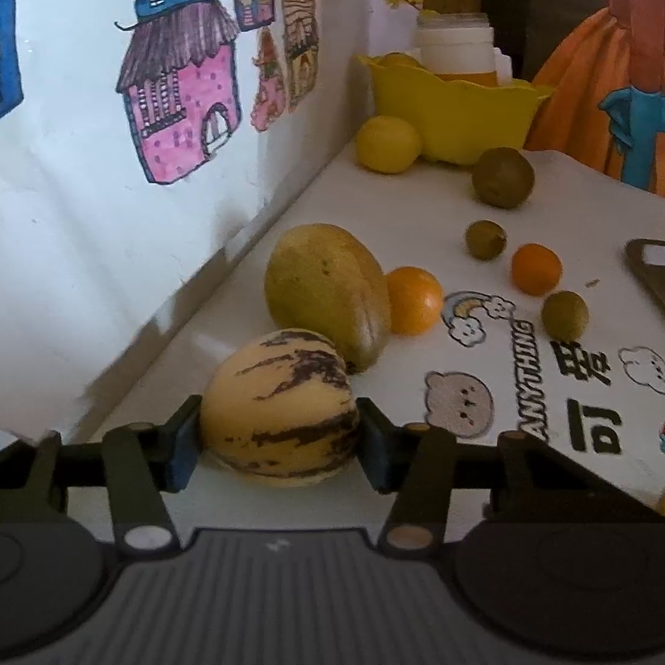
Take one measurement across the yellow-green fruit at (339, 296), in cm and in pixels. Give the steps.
Real span ≈ 6.0 cm
Endpoints: (272, 252), (390, 329)
Apparent span = √((390 − 272)² + (329 − 252)²) = 141 px
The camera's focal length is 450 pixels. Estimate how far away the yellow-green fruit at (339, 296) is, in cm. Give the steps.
Depth = focal length × real span ÷ apparent span = 450 × 6.0 ÷ 141 = 19.1 cm
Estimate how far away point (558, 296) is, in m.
0.21
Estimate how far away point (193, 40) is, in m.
0.16
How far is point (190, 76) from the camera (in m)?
0.17
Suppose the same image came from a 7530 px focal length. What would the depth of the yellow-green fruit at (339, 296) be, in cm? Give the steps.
Depth = focal length × real span ÷ apparent span = 7530 × 6.0 ÷ 141 = 320.4 cm
